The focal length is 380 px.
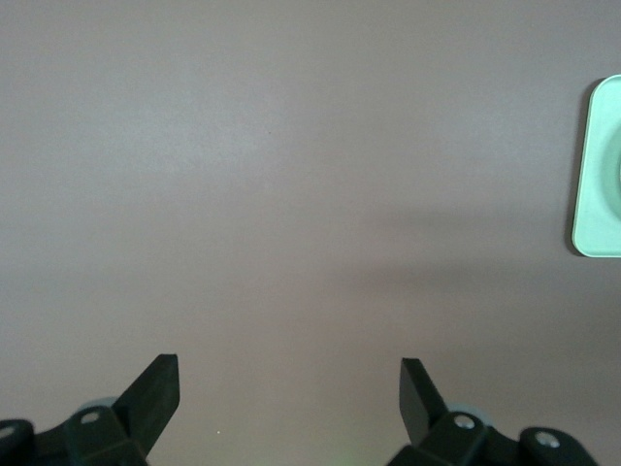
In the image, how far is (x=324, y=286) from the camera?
0.603 metres

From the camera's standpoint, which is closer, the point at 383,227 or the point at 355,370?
the point at 383,227

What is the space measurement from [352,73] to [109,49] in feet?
1.178

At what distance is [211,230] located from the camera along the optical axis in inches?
23.25

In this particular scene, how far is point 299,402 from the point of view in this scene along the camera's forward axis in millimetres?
638

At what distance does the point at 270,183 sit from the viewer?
576 millimetres

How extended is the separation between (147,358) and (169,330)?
0.213 ft

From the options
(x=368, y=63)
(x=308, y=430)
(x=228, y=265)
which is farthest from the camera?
(x=308, y=430)

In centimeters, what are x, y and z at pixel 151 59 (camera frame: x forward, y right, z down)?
(54.8, -23.8, -26.1)

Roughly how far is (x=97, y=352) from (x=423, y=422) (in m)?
0.664

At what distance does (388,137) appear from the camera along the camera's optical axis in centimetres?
56.1

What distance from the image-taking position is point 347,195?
577 mm

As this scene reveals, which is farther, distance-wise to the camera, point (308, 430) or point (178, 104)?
point (308, 430)

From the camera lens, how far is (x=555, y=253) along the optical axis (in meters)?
0.587

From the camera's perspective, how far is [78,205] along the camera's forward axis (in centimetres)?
58.7

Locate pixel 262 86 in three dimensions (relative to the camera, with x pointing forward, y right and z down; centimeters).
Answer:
(55.2, -7.5, -22.1)

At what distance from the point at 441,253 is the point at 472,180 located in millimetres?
122

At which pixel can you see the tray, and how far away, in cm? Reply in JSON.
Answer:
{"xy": [593, 175], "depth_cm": 55.8}
